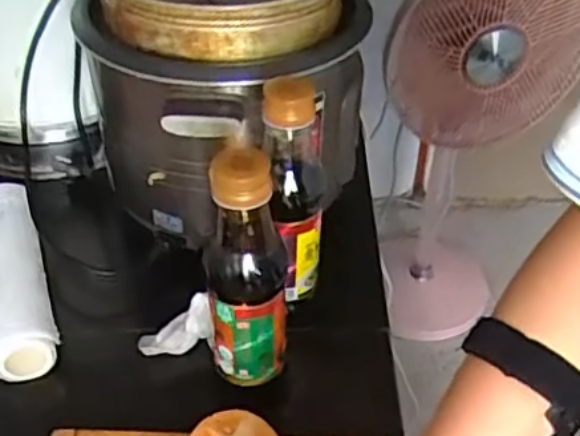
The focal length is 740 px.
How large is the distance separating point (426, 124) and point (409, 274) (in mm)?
618

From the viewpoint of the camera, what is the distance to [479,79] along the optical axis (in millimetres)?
1447

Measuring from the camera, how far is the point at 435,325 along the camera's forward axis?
6.350ft

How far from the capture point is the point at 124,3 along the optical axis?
66.7cm

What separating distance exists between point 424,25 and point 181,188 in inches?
30.56

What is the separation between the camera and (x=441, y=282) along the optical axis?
2.005m

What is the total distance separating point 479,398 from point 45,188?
0.711 m

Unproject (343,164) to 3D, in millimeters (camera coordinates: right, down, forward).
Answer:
(57, -56, 807)

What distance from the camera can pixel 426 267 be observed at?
202.3 cm

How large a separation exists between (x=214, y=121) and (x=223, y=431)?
0.841ft

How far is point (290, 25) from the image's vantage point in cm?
66.8

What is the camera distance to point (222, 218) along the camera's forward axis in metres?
0.535

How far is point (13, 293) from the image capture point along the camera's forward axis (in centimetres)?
69.9

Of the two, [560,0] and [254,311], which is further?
[560,0]

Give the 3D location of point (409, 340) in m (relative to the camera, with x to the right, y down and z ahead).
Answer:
(0.309, 0.320, 1.900)

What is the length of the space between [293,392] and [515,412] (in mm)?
391

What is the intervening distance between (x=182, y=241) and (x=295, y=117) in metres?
0.260

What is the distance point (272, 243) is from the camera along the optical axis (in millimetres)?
546

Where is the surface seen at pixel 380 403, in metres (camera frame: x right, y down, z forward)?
(0.089, 0.185, 0.723)
